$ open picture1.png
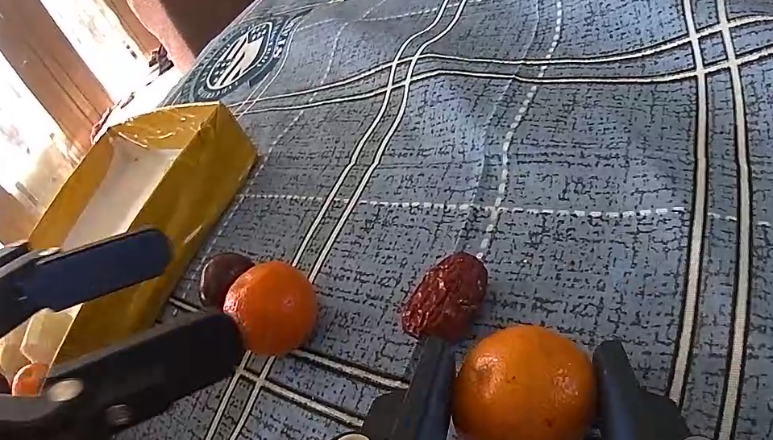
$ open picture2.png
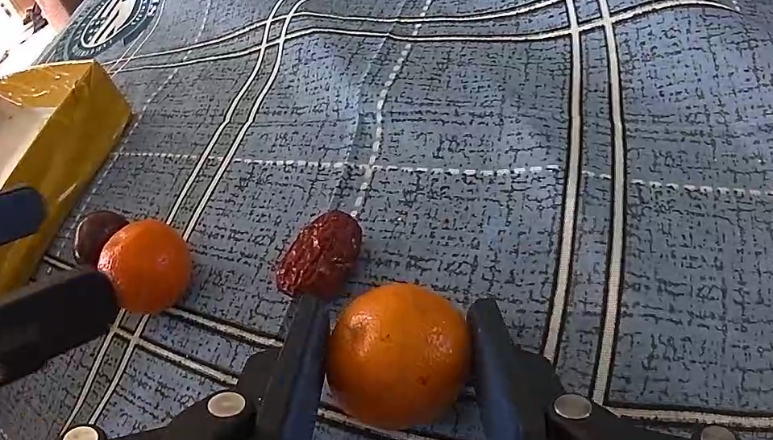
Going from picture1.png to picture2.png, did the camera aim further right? Yes.
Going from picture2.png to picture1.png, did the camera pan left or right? Left.
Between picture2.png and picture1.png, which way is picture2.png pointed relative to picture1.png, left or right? Right.
